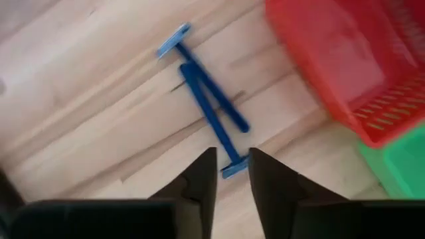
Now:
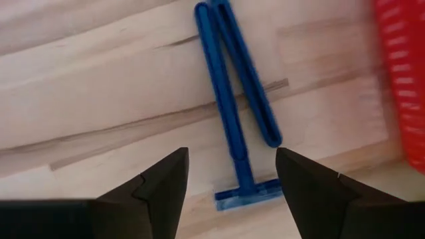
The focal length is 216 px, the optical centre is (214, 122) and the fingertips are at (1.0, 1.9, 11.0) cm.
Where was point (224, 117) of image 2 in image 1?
[212, 123]
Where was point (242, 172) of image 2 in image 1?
[231, 152]
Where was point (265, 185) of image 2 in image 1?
[246, 156]
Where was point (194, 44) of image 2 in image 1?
[184, 86]
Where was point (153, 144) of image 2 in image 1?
[176, 150]
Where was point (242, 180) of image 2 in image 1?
[232, 158]
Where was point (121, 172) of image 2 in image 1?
[162, 174]
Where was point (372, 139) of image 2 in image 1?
[309, 110]
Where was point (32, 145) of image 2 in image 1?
[109, 168]
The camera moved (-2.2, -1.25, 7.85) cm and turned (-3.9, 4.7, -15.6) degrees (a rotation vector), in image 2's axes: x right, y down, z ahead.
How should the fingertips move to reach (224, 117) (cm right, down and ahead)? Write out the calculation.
Match in image 1: (212, 123)
Lens distortion: small
Corrected for the turn = (212, 123) rotated by (3.9, -4.7, 15.6) degrees = (196, 105)
Disparity in x = 196 − 224 = -28 px
Pixels from centre = 196 − 214 = -18 px
Depth = (focal length × move right − pixels from centre × move ahead) / disparity = (216 × (-2.2) − (-18) × 7.85) / (-28) = (-475.2 − (-141.3)) / (-28) = -333.9 / (-28) = 11.9 cm
Right of the camera = (x − centre x) × depth / focal length = (224 − 214) × 11.9 / 216 = 0.6 cm
Down from the camera = (y − centre y) × depth / focal length = (117 − 122) × 11.9 / 216 = -0.3 cm
Offset = (right, down, depth) − fingertips = (0.6, -0.3, 11.9) − (1.0, 1.9, 11.0) = (-0.4, -2.2, 0.9) cm
Between the fingers? no
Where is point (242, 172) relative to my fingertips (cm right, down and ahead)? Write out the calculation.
Match in image 1: (231, 152)
Lens distortion: small
Corrected for the turn = (231, 152) rotated by (3.9, -4.7, 15.6) degrees = (207, 138)
Disparity in x = 207 − 242 = -35 px
Pixels from centre = 207 − 214 = -7 px
Depth = (focal length × move right − pixels from centre × move ahead) / disparity = (216 × (-2.2) − (-7) × 7.85) / (-35) = (-475.2 − (-54.95)) / (-35) = -420.25 / (-35) = 12.0 cm
Right of the camera = (x − centre x) × depth / focal length = (242 − 214) × 12.0 / 216 = 1.6 cm
Down from the camera = (y − centre y) × depth / focal length = (172 − 122) × 12.0 / 216 = 2.8 cm
Offset = (right, down, depth) − fingertips = (1.6, 2.8, 12.0) − (1.0, 1.9, 11.0) = (0.6, 0.9, 1.0) cm
Between the fingers? maybe
